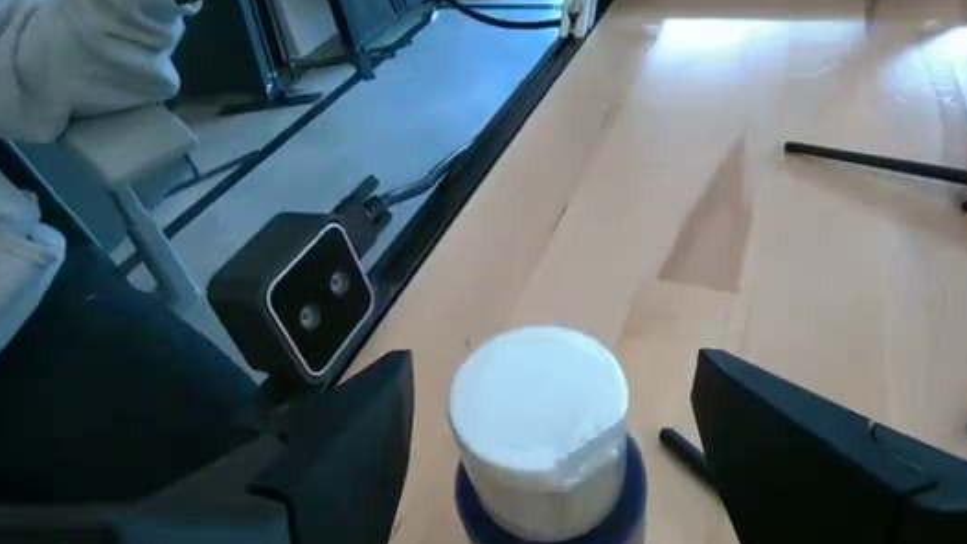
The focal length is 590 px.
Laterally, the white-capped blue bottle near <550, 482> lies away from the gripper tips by 4 millimetres to the left.
